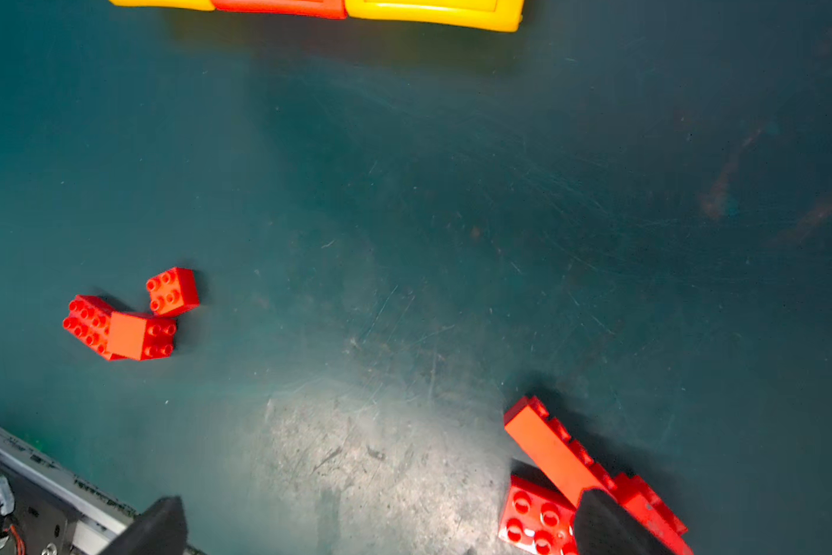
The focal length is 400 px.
For grasp planning: is the width of the red lego @ (172, 289) less than 50 millimeters? (yes/no)
Yes
Centring the red lego @ (172, 289) horizontally in the frame: does it need to travel right or left?
Right
